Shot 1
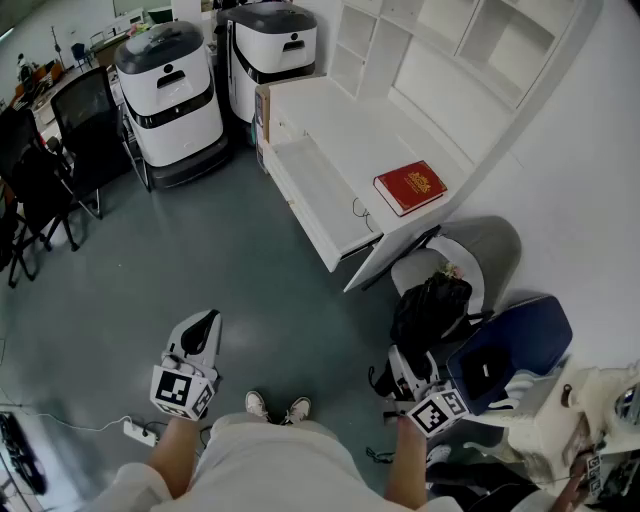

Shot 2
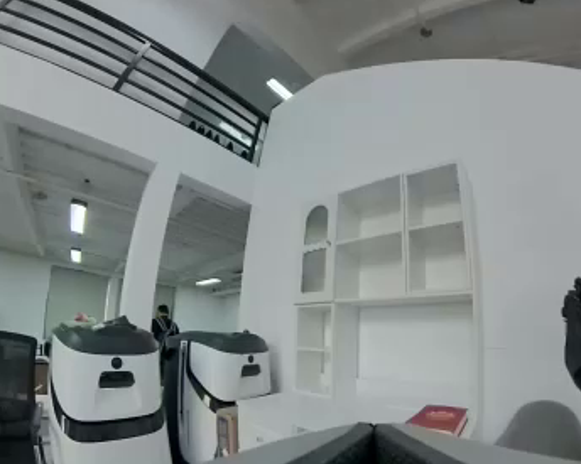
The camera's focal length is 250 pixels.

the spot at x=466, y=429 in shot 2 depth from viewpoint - 0.53 m.
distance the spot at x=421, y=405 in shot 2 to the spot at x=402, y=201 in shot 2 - 1.01 m.
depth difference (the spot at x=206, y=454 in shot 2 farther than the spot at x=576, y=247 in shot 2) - 0.47 m.
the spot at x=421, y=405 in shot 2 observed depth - 0.87 m.
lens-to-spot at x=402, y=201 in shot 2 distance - 1.19 m.
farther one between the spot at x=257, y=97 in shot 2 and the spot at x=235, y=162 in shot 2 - The spot at x=257, y=97 in shot 2.
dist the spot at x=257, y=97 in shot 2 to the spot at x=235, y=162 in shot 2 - 2.82 m.
